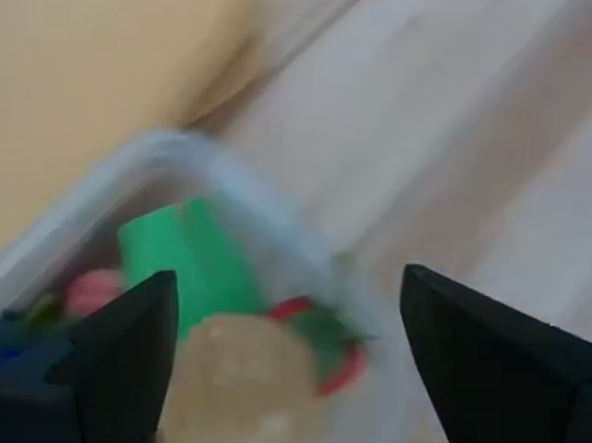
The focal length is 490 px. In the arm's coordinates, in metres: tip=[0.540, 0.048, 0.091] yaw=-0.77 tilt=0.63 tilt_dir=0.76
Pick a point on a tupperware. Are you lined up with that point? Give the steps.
Tupperware: at (206, 186)
Where the gripper would land if lowered vertically: (271, 306)
Offset right in the picture ≈ -0.021 m
Offset up in the picture ≈ 0.039 m
Picture right, in the arm's axes = (cos(yaw), sin(yaw)) = (cos(-0.77), sin(-0.77)) = (0.718, -0.696)
Picture up, in the arm's axes = (-sin(yaw), cos(yaw)) = (0.696, 0.718)
Move = offset right × picture right + offset up × picture up = -0.021 × (0.718, -0.696) + 0.039 × (0.696, 0.718) = (0.012, 0.043) m
New position = tip + move = (0.540, 0.048) + (0.012, 0.043) = (0.552, 0.091) m
Length of the move = √(0.012² + 0.043²) = 0.045 m
Lined up (within 0.02 m)? 0.045 ≥ 0.02, so no
